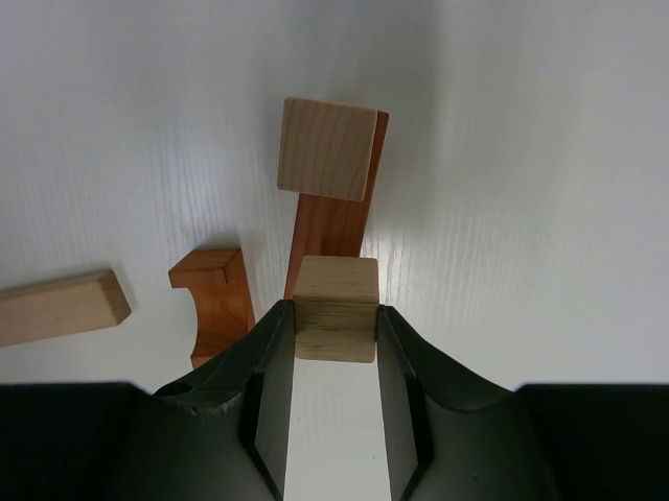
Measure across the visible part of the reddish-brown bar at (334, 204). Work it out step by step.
True size ≈ 2.9 cm
Edges: (299, 197), (368, 212)
Apparent size = sqrt((368 - 299)^2 + (212 - 197)^2) = 71 px
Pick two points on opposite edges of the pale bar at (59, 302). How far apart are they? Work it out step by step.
True size ≈ 3.3 cm
Edges: (55, 279), (66, 334)
Apparent size = sqrt((66 - 55)^2 + (334 - 279)^2) = 56 px
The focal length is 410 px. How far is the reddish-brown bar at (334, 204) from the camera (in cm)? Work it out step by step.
Depth = focal length * true size / apparent size = 410 * 2.9 / 71 = 16.7 cm
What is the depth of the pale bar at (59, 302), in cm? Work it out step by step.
Depth = focal length * true size / apparent size = 410 * 3.3 / 56 = 24.2 cm
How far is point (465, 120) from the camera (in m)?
0.20
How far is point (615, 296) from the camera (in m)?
0.23
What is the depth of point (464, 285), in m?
0.23
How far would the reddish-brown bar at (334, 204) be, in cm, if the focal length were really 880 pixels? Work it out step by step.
Depth = focal length * true size / apparent size = 880 * 2.9 / 71 = 35.9 cm
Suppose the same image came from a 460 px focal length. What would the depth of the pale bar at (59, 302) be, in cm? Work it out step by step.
Depth = focal length * true size / apparent size = 460 * 3.3 / 56 = 27.1 cm
